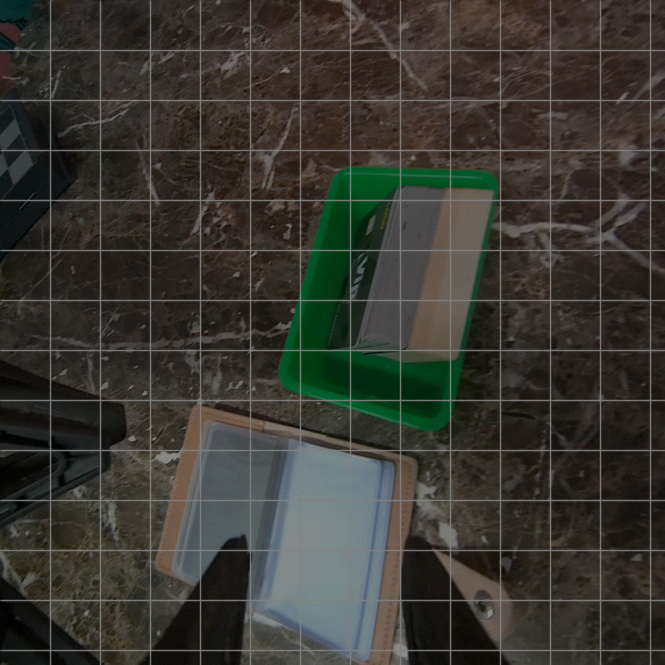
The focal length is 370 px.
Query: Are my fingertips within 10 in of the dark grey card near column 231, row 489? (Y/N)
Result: Y
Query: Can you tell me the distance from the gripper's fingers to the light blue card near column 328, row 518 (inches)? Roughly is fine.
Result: roughly 5 in
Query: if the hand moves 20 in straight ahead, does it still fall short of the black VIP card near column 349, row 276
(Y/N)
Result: N
